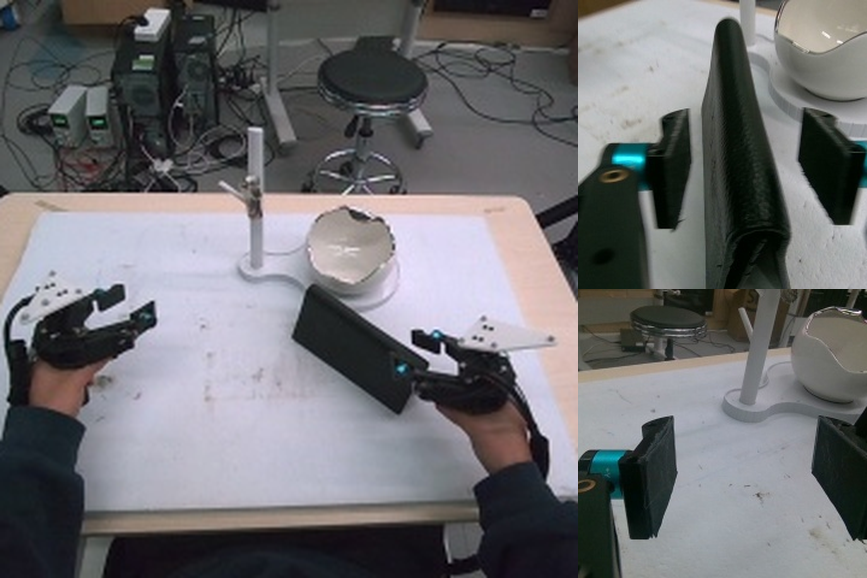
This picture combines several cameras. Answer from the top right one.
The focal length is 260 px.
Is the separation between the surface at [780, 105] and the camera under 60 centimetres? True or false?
True.

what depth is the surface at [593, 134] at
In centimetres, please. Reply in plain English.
The surface at [593, 134] sits 26.9 centimetres from the camera.

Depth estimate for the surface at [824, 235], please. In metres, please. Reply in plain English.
The surface at [824, 235] is at a depth of 0.170 metres.

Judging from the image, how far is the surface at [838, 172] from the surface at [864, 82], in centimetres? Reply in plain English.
Going straight from the surface at [838, 172] to the surface at [864, 82] covers 15.5 centimetres.

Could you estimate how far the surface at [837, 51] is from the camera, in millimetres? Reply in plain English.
The distance from the camera to the surface at [837, 51] is 191 millimetres.

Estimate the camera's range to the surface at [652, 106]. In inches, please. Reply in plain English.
Along the camera's viewing axis, the surface at [652, 106] is 11.6 inches out.

